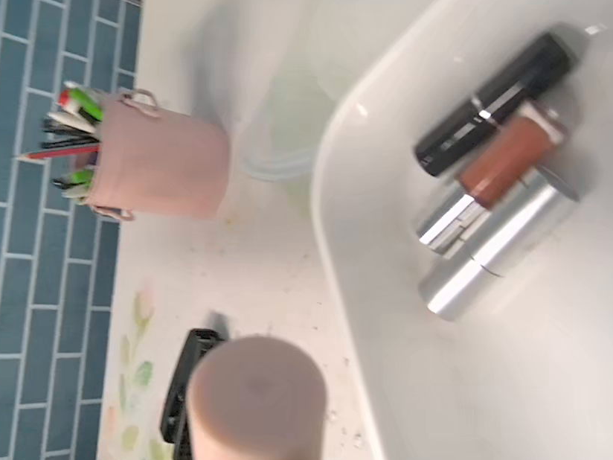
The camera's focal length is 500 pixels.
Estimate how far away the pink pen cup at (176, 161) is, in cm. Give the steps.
Physical span ≈ 11.5 cm
Opposite edges: (100, 149), (228, 170)
Apparent span = √((228 - 100)² + (170 - 149)²) = 130 px
Distance = focal length × physical span / apparent span = 500 × 11.5 / 130 = 44.2 cm
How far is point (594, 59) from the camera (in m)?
0.213
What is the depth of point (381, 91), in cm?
24.0
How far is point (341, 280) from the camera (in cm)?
23.0
